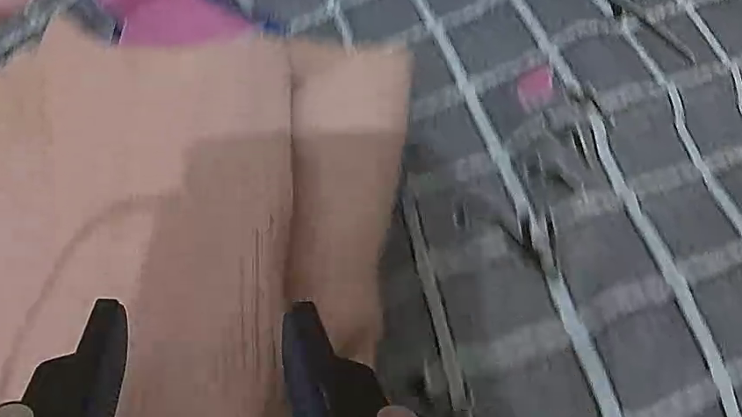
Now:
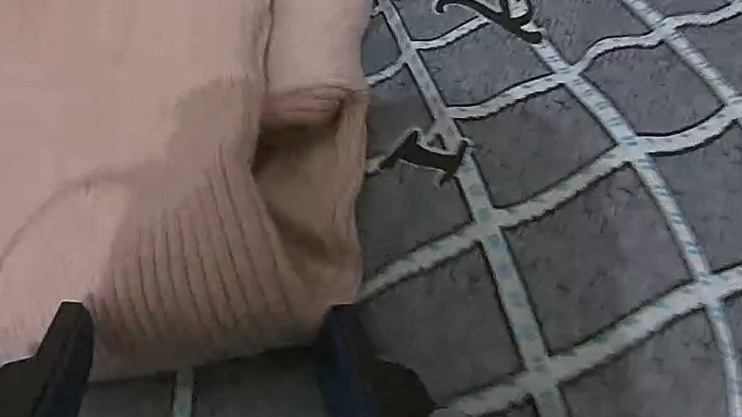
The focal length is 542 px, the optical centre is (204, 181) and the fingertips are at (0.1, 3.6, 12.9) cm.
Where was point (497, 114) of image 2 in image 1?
[500, 366]
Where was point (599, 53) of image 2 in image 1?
[607, 301]
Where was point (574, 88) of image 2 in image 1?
[577, 345]
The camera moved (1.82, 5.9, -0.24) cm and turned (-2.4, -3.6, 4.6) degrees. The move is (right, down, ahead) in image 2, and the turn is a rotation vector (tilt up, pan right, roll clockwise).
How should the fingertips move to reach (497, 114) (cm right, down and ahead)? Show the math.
Same point in image 1: (500, 366)
Lens distortion: too large to triangulate
Depth by eye ≈ 13.0 cm
Right of the camera ≈ 7.9 cm
Down from the camera ≈ -1.8 cm
From the fingertips = (right, down, depth) − fingertips = (7.9, -1.8, 13.0) − (0.1, 3.6, 12.9) = (7.8, -5.4, 0.1) cm
Would the fingertips close on that exact spot? no
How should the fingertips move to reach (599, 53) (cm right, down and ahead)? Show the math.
Same point in image 1: (607, 301)
Lens distortion: too large to triangulate
Depth by eye ≈ 12.2 cm
Right of the camera ≈ 11.3 cm
Down from the camera ≈ -3.7 cm
From the fingertips = (right, down, depth) − fingertips = (11.3, -3.7, 12.2) − (0.1, 3.6, 12.9) = (11.2, -7.3, -0.7) cm
Would the fingertips close on that exact spot? no
